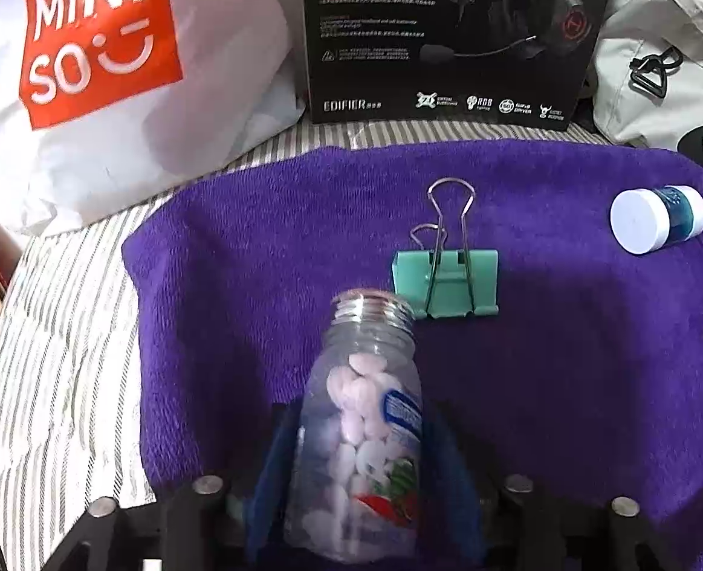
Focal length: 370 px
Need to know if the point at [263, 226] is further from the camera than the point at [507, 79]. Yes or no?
No.
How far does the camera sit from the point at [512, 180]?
Around 17.2cm.
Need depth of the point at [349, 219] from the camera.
Around 16.4cm.
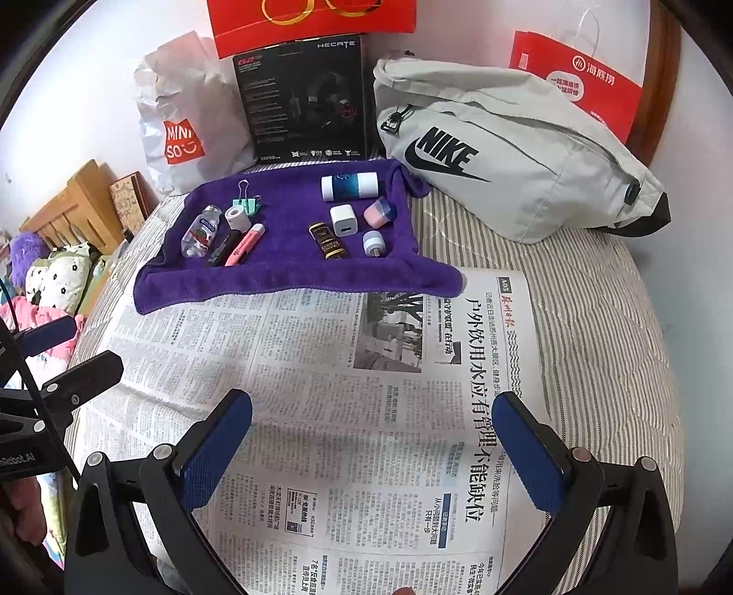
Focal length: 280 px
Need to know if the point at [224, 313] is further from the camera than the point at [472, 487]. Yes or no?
Yes.
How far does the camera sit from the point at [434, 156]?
Around 32.5cm.
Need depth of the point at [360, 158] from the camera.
Around 43.4cm.
